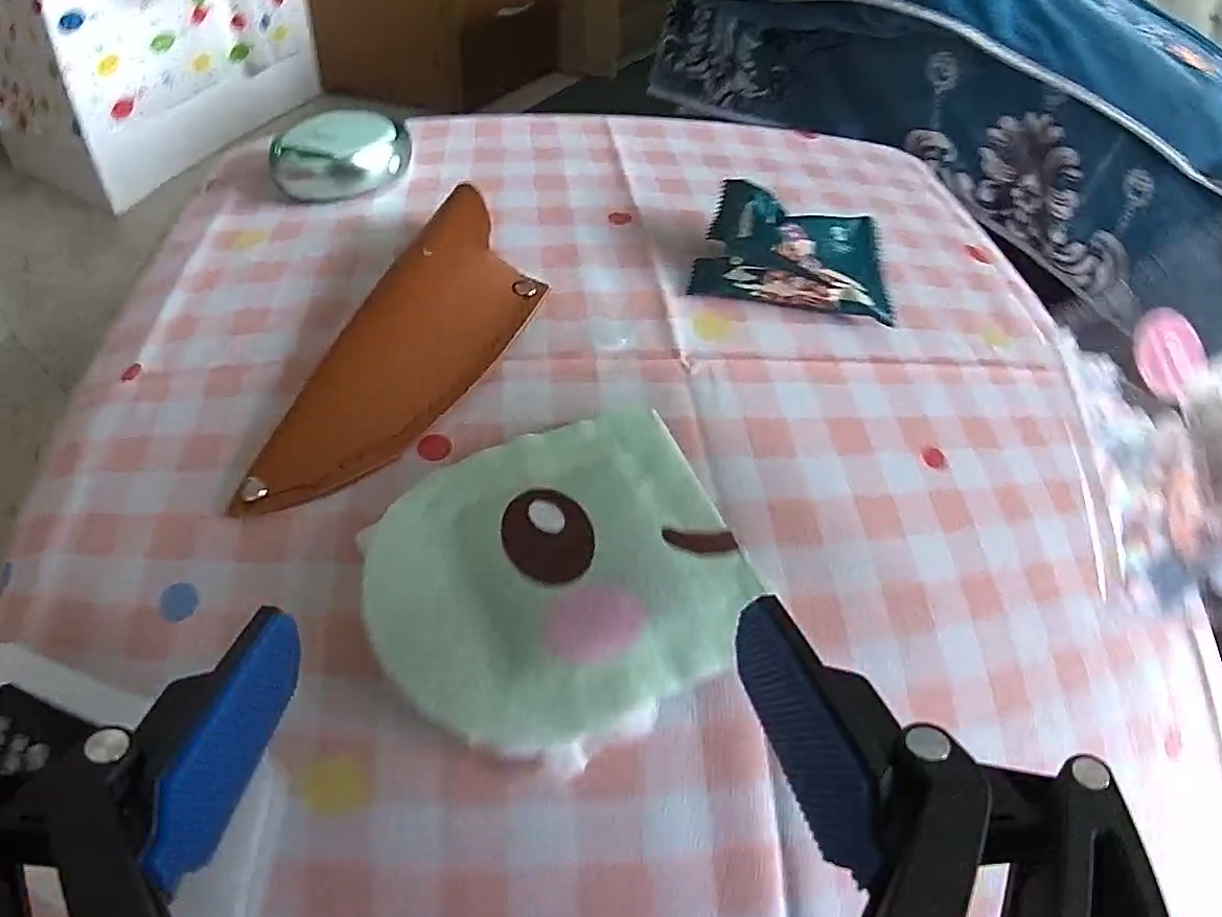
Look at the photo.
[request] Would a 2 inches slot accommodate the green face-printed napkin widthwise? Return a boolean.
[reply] False
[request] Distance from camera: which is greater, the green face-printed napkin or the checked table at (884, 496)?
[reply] The checked table.
